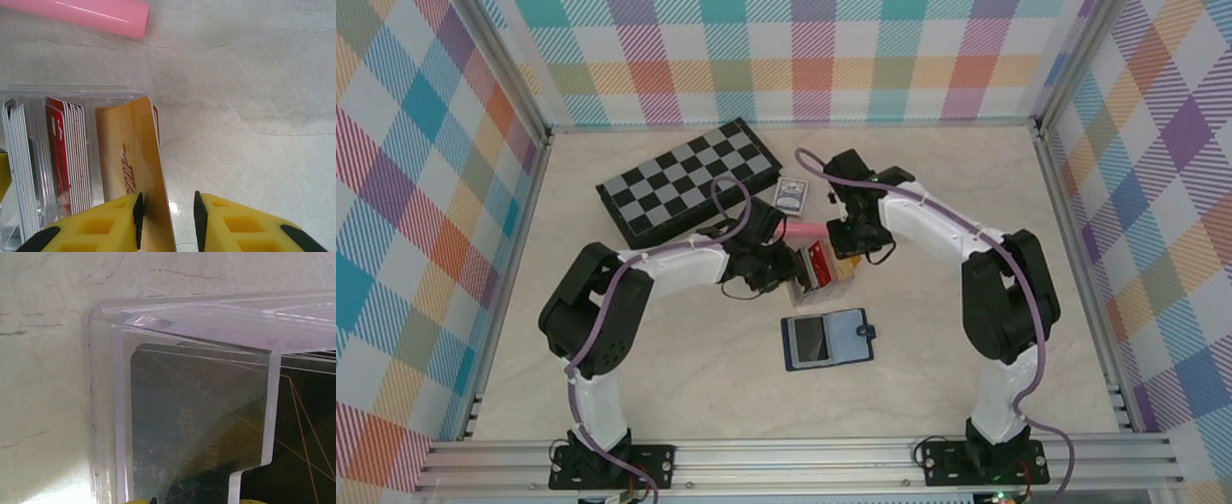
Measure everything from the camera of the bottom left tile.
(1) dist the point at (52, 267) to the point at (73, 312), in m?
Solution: Roughly 0.011 m.
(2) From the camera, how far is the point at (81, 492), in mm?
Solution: Roughly 107 mm.
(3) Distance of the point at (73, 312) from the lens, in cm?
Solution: Roughly 9.2 cm.
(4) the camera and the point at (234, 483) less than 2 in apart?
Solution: No.
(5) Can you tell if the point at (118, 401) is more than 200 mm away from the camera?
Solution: No.
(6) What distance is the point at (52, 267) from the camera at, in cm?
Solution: Roughly 8.7 cm.
